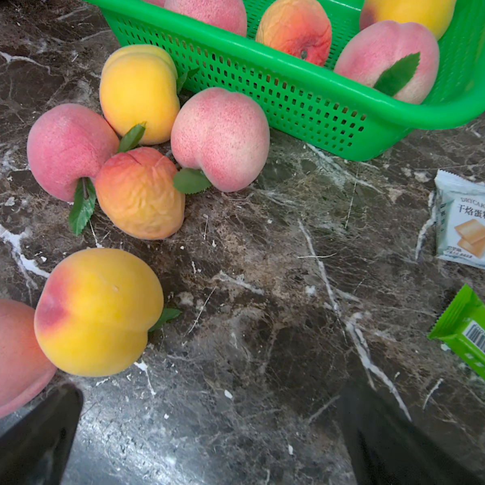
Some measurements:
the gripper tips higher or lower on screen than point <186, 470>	higher
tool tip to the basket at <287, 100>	22 centimeters
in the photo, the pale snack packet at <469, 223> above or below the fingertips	above
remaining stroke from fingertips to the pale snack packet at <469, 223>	16 centimeters
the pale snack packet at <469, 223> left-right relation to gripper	right
